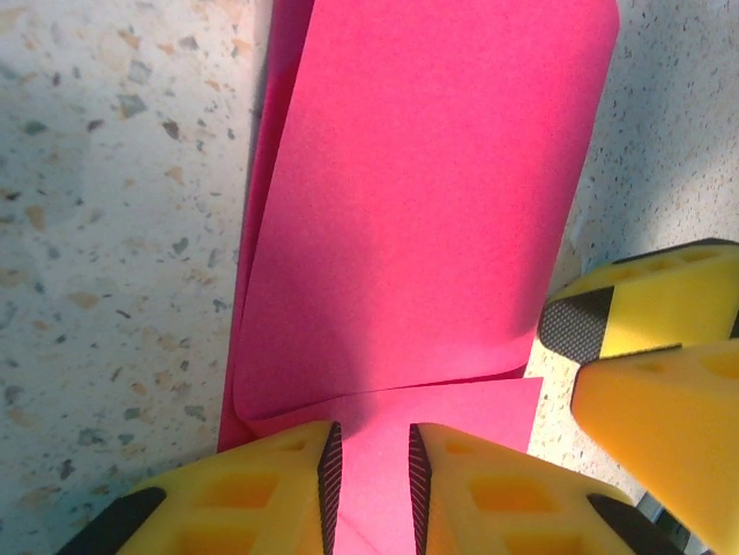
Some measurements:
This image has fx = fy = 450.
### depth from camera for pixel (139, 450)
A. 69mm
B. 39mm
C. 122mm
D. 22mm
A

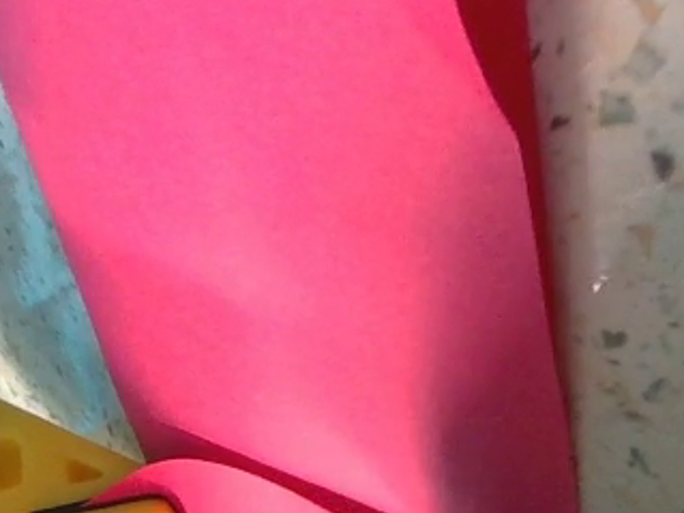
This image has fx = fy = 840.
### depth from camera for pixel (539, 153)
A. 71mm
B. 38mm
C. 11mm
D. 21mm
A

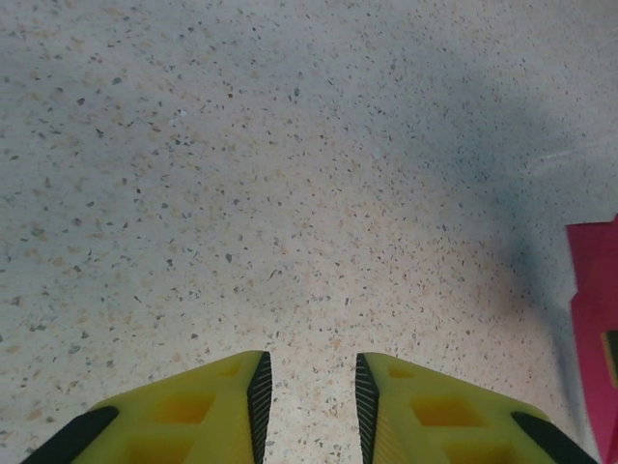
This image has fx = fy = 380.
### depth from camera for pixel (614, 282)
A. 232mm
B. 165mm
A

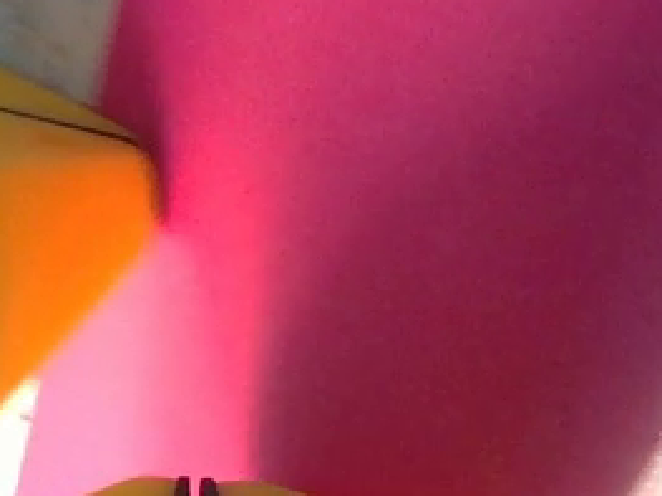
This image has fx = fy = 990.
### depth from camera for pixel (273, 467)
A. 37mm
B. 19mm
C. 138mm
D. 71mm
C

